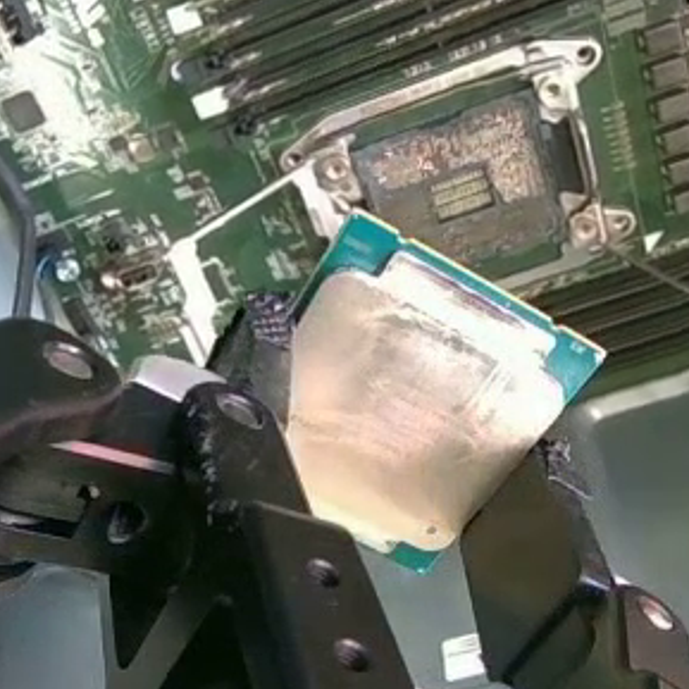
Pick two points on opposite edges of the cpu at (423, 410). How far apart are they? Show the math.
Real span ≈ 4.1 cm
Endpoints: (292, 334), (515, 463)
Apparent span = √((515 - 292)² + (463 - 334)²) = 258 px
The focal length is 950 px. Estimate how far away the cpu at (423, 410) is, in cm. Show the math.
Distance from the camera = focal length × real span / apparent span = 950 × 4.1 / 258 = 15.1 cm
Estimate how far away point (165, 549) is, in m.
0.109
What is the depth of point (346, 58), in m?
0.282
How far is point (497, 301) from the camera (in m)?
0.138
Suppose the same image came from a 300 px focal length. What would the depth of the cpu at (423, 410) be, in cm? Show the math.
Distance from the camera = focal length × real span / apparent span = 300 × 4.1 / 258 = 4.8 cm
